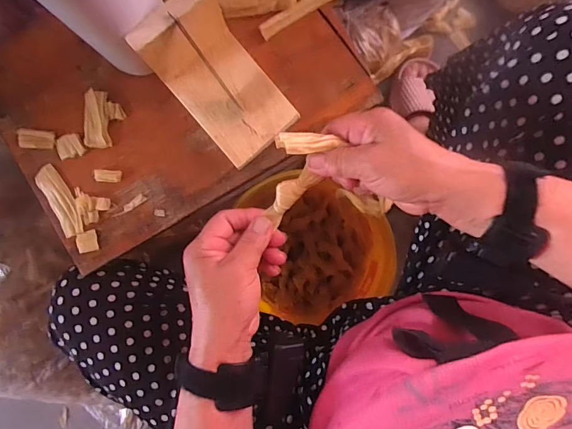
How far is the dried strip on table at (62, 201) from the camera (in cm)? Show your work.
Opposite edges: (42, 167), (79, 234)
Actual size ≈ 7.7 cm
Apparent size = √((79 - 42)² + (234 - 167)²) = 77 px
Focal length ≈ 400 px
Depth = focal length · actual size / apparent size = 400 · 7.7 / 77 = 40.0 cm
